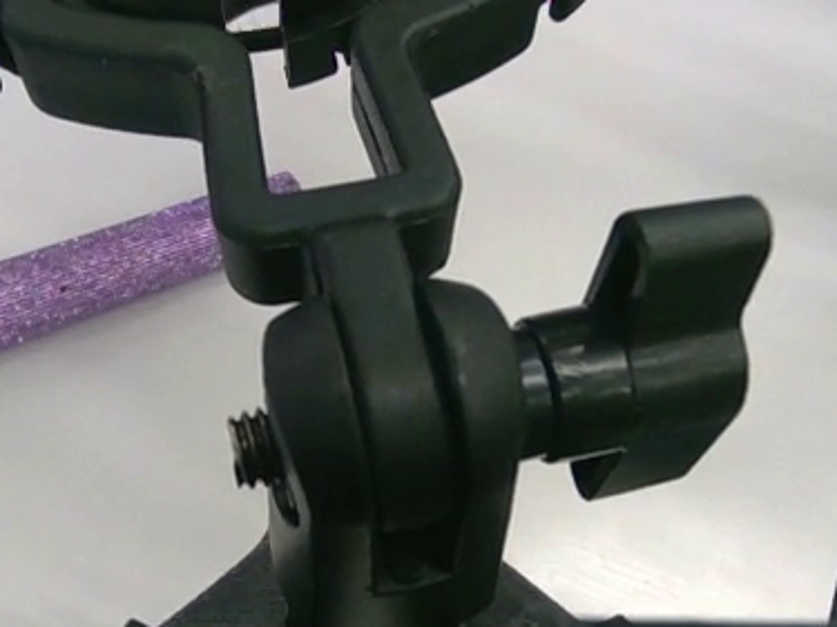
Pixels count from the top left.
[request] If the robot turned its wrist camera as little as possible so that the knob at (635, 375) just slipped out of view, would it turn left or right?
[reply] left
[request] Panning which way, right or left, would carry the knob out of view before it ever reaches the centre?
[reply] left
